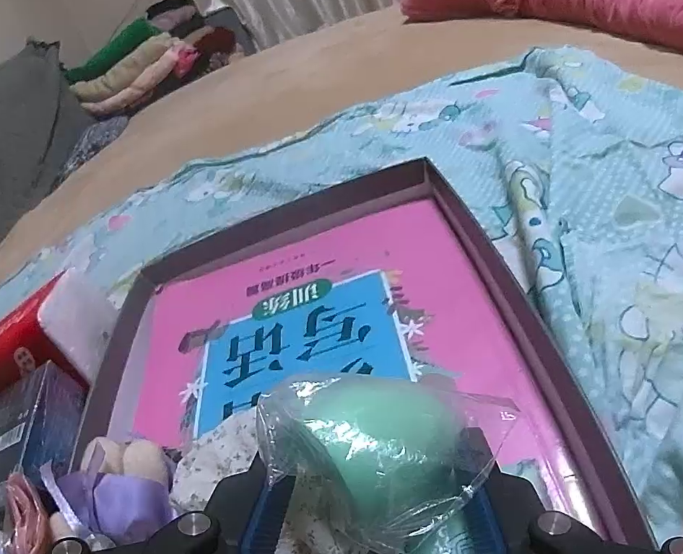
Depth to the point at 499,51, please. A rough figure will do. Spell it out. five hundred seventy millimetres
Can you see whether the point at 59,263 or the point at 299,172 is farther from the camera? the point at 59,263
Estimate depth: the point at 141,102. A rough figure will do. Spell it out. one thousand six hundred ninety millimetres
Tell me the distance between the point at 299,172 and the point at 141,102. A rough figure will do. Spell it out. one thousand six hundred forty-six millimetres
